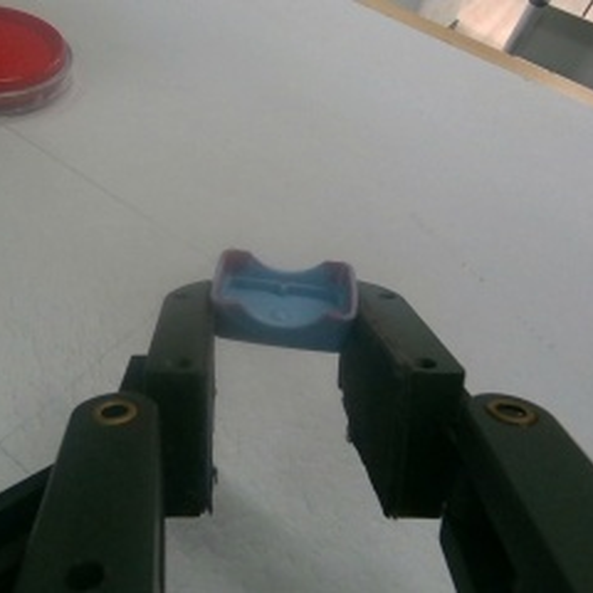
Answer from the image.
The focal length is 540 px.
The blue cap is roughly 1.2 centimeters across.
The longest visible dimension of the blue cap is 2.3 centimeters.
